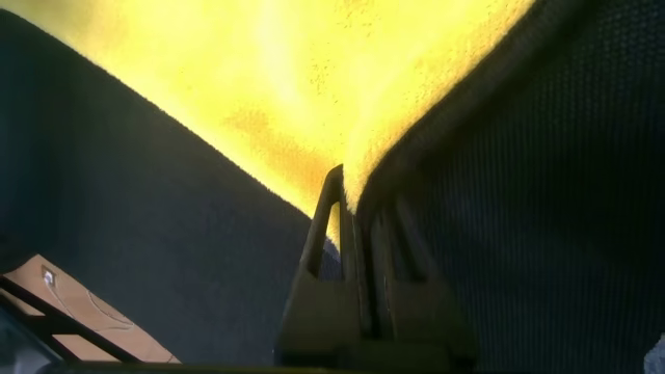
How far off is pixel (451, 64) from pixel (479, 261)? Give it in mm.
74 millimetres

Pixel (656, 126) — depth? Give it in mm.
95 millimetres

Depth estimate for pixel (455, 196), please. Give it in mm.
124 millimetres

